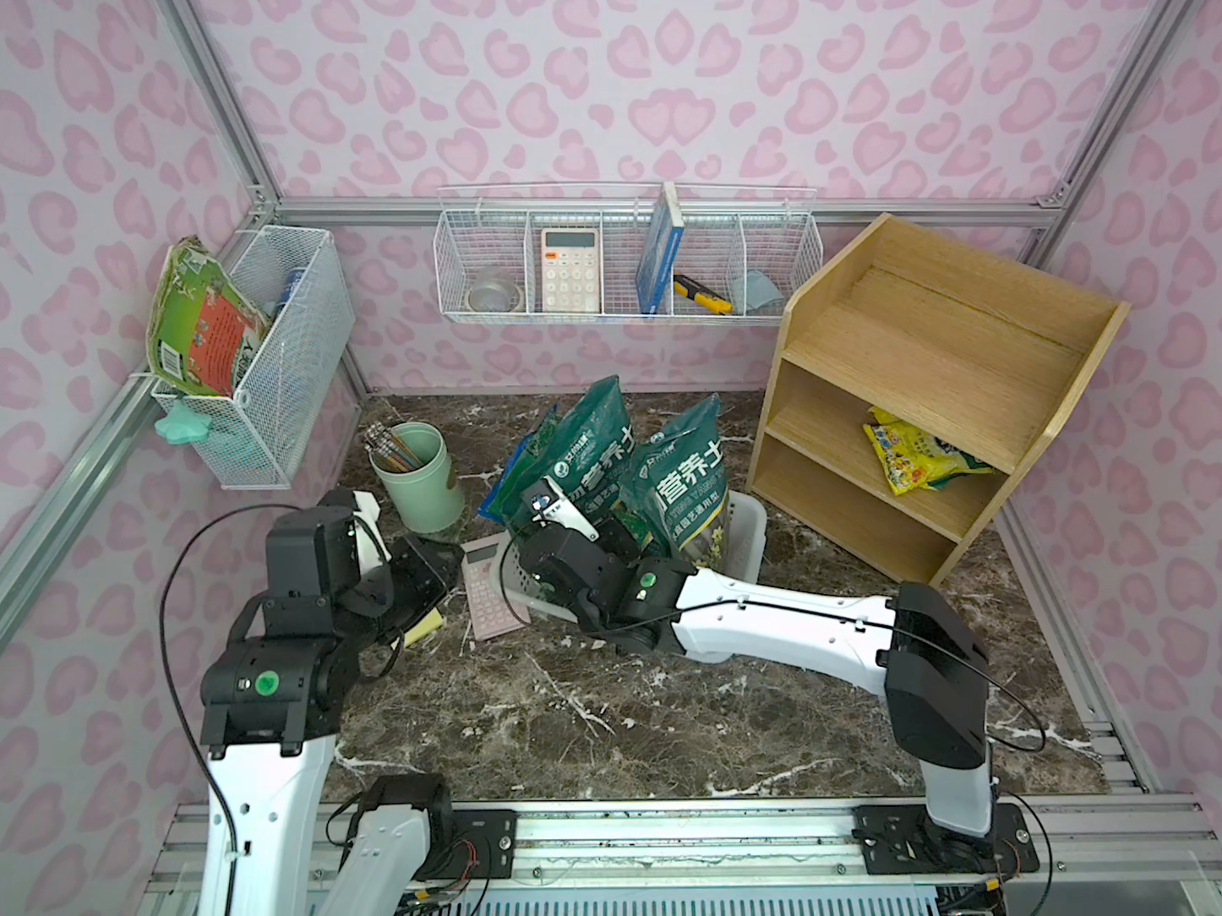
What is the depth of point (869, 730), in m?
0.83
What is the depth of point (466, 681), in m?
0.88
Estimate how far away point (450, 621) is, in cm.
93.7
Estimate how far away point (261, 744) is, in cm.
40.5
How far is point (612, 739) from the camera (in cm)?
83.0
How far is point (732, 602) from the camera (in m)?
0.54
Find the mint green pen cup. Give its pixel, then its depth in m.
(431, 498), 0.974 m
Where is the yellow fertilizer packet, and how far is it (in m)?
(912, 459), 0.864 m
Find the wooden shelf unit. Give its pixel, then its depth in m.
(918, 379), 0.795 m
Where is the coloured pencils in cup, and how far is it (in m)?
(393, 451), 0.931 m
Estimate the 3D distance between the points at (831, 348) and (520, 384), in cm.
65.1
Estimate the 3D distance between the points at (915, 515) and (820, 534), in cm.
19.0
